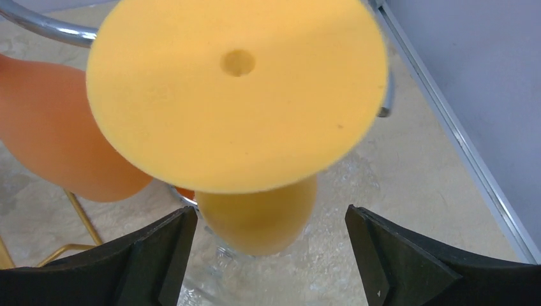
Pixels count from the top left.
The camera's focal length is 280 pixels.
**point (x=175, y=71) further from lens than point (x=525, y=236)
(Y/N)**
N

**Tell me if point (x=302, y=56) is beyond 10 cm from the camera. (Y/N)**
N

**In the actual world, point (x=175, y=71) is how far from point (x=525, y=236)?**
About 40.4 cm

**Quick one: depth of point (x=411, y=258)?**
About 8.2 cm

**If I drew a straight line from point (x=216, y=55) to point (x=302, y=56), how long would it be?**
About 2.1 cm

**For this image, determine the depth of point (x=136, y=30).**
About 6.9 cm

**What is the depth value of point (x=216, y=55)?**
About 6.7 cm

